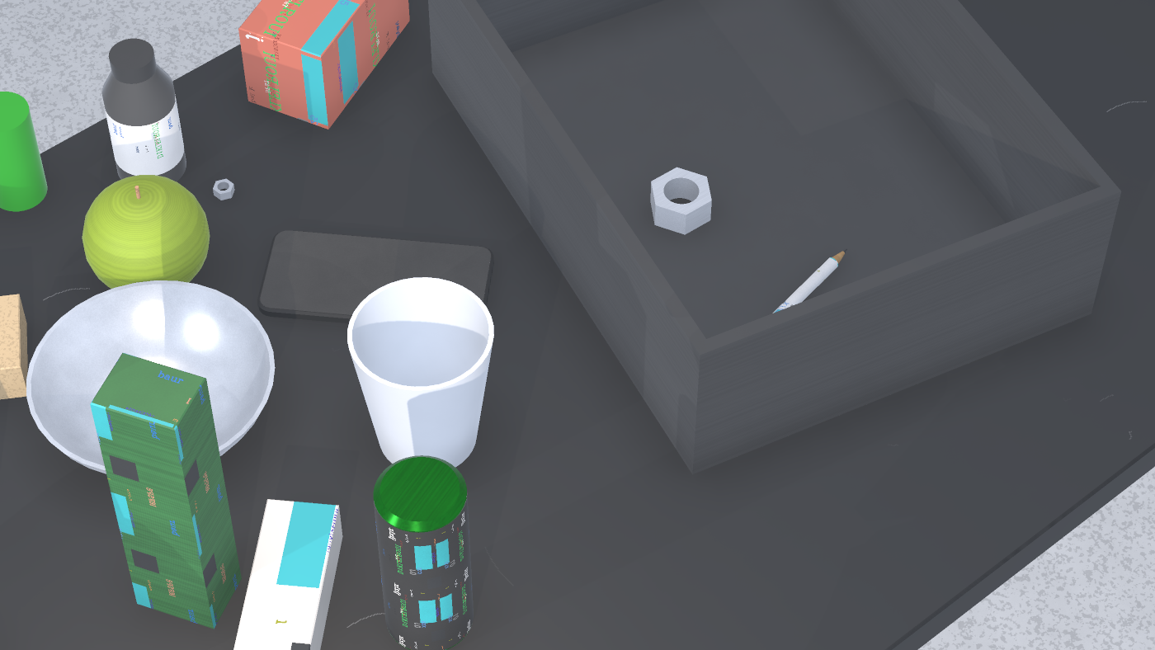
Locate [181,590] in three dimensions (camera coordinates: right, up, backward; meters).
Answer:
(-0.235, -0.157, -1.510)

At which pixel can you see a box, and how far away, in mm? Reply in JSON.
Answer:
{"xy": [167, 488], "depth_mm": 1428}

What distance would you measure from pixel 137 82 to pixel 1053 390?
0.636 metres

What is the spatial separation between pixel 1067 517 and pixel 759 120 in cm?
38.1

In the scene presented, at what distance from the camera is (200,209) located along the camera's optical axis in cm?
167.6

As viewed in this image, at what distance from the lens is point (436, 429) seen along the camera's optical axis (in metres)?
1.560

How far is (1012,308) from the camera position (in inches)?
64.62

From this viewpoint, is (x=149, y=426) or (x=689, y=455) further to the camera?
(x=689, y=455)

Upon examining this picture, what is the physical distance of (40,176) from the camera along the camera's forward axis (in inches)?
68.53

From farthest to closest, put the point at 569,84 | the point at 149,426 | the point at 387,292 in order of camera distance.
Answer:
the point at 569,84 > the point at 387,292 > the point at 149,426

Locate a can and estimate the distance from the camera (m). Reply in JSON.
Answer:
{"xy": [424, 553], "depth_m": 1.437}

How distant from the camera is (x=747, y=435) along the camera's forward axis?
1603 millimetres

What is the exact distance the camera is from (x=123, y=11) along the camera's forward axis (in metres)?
3.130

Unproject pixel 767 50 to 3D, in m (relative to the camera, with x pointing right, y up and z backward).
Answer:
(0.138, 0.199, -1.846)

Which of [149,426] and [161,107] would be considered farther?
[161,107]

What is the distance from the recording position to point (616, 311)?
1.633 m

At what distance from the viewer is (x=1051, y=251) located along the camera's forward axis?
5.291ft

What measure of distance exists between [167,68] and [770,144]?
1439 millimetres

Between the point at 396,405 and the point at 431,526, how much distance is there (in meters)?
0.136
